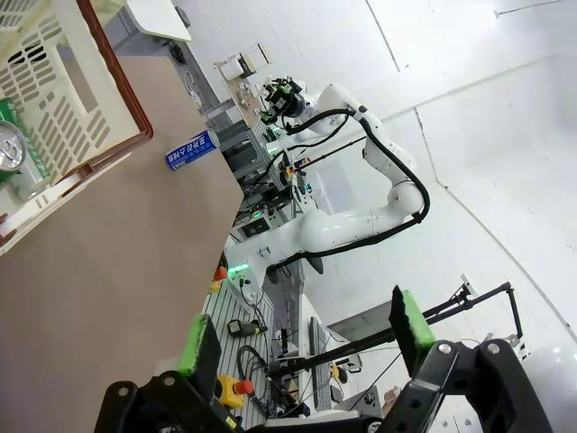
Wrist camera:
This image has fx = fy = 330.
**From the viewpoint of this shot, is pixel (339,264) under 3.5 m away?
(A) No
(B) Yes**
A

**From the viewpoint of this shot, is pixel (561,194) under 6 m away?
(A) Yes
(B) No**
A

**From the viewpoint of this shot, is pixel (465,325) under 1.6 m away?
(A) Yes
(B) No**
B

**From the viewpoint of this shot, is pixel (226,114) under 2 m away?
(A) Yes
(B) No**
B

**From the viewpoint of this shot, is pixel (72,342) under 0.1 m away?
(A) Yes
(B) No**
B

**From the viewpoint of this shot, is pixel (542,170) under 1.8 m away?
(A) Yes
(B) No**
B

